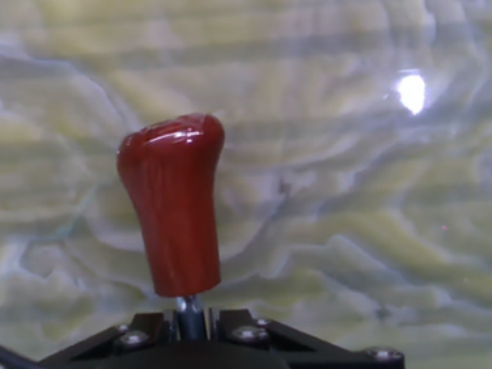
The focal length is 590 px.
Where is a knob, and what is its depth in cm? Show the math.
Location: (168, 155)
Edge pixels: (166, 296), (171, 119)
Size in the image = √((171 − 166)² + (296 − 119)²) = 177 px
Physical size ≈ 6.3 cm
Depth = focal length × physical size ÷ size in the image = 590 × 6.3 ÷ 177 = 21.0 cm
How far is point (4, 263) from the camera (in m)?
0.292
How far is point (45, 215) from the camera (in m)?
0.291
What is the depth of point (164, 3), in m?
0.286
